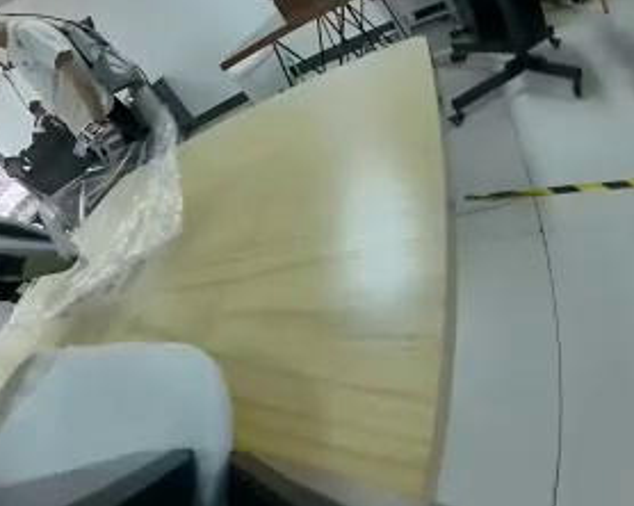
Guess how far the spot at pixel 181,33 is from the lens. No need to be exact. 10 ft.
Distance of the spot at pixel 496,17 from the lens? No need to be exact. 6 ft.
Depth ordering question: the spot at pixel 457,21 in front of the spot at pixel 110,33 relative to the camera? Yes.
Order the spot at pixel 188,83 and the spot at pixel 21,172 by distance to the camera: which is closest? The spot at pixel 21,172.
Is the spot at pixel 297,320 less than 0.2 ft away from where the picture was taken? No.
